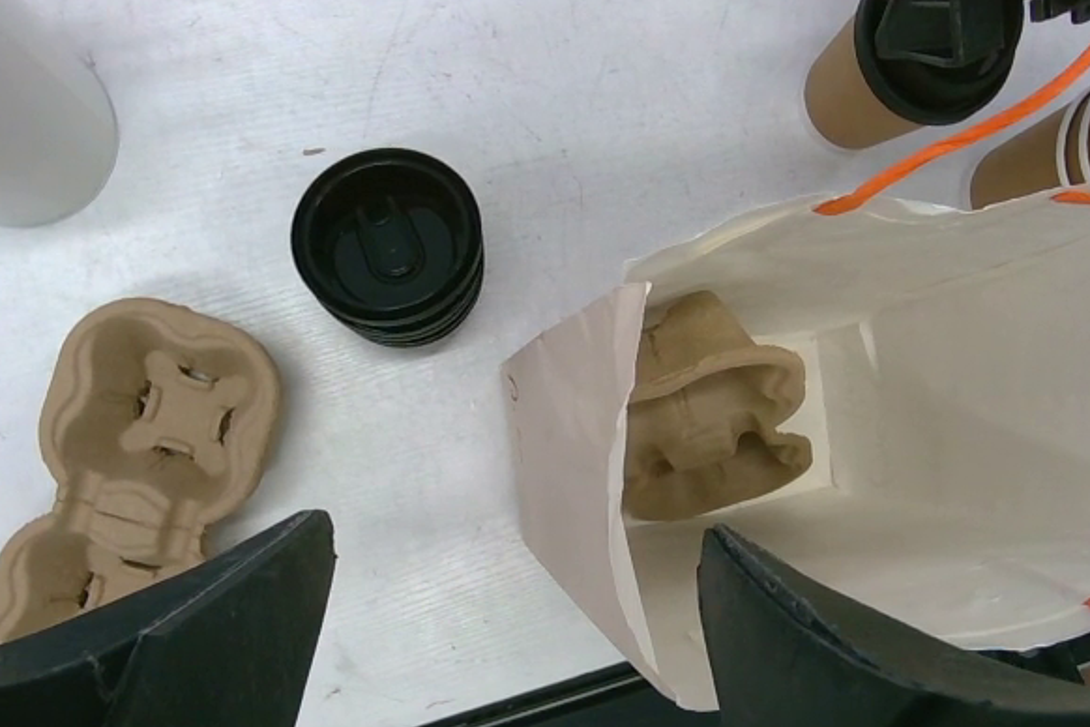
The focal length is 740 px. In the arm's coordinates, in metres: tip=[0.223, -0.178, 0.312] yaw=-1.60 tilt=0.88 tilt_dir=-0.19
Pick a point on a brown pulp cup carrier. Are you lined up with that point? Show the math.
Brown pulp cup carrier: at (160, 407)
Where the gripper would land if lowered straight down: (444, 465)
Gap right in the image ≈ -0.156 m
Gap up in the image ≈ 0.032 m
Image right, in the arm's axes = (cos(yaw), sin(yaw)) = (cos(-1.60), sin(-1.60)) = (-0.029, -1.000)
Image up, in the arm's axes = (-sin(yaw), cos(yaw)) = (1.000, -0.029)
Move = gap right * image right + gap up * image up = -0.156 * (-0.029, -1.000) + 0.032 * (1.000, -0.029) = (0.037, 0.155) m
Target = tip + move = (0.223, -0.178) + (0.037, 0.155) = (0.260, -0.023) m
Length of the move = sqrt(0.037^2 + 0.155^2) = 0.159 m
Lined up (within 0.02 m)? 0.159 >= 0.02, so no
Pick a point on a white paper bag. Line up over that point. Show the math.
White paper bag: at (967, 341)
Where the gripper would land if lowered straight down: (444, 465)
Gap right in the image ≈ 0.236 m
Gap up in the image ≈ 0.064 m
Image right, in the arm's axes = (cos(yaw), sin(yaw)) = (cos(-1.60), sin(-1.60)) = (-0.029, -1.000)
Image up, in the arm's axes = (-sin(yaw), cos(yaw)) = (1.000, -0.029)
Move = gap right * image right + gap up * image up = 0.236 * (-0.029, -1.000) + 0.064 * (1.000, -0.029) = (0.057, -0.238) m
Target = tip + move = (0.223, -0.178) + (0.057, -0.238) = (0.280, -0.416) m
Length of the move = sqrt(0.057^2 + (-0.238)^2) = 0.245 m
Already lined up (within 0.02 m)? 0.245 >= 0.02, so no
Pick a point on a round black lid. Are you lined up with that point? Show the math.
Round black lid: at (384, 229)
Where the gripper would land if lowered straight down: (444, 465)
Gap right in the image ≈ -0.034 m
Gap up in the image ≈ 0.121 m
Image right, in the arm's axes = (cos(yaw), sin(yaw)) = (cos(-1.60), sin(-1.60)) = (-0.029, -1.000)
Image up, in the arm's axes = (-sin(yaw), cos(yaw)) = (1.000, -0.029)
Move = gap right * image right + gap up * image up = -0.034 * (-0.029, -1.000) + 0.121 * (1.000, -0.029) = (0.122, 0.030) m
Target = tip + move = (0.223, -0.178) + (0.122, 0.030) = (0.345, -0.148) m
Length of the move = sqrt(0.122^2 + 0.030^2) = 0.126 m
Lined up (within 0.02 m)? 0.126 >= 0.02, so no
